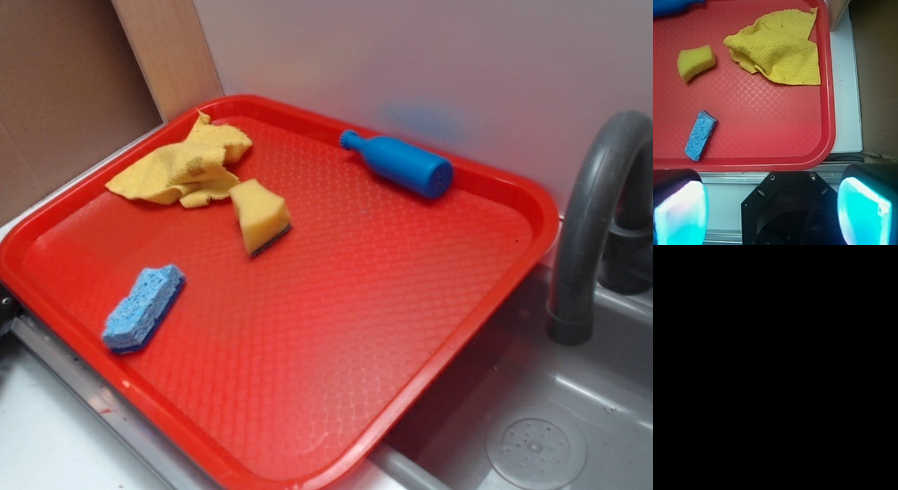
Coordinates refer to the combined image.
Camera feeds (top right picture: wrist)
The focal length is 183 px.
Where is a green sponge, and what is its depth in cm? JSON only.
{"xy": [696, 62], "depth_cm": 26.7}
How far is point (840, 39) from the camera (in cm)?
29.6
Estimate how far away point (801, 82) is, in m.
0.28
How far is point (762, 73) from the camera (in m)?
0.29
